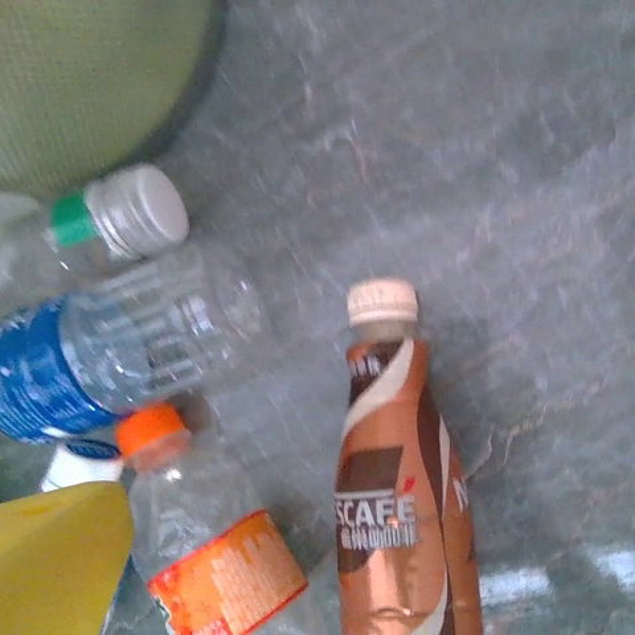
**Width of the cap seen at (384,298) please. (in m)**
0.019 meters

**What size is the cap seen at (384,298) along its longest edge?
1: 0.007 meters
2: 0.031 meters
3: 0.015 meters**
2

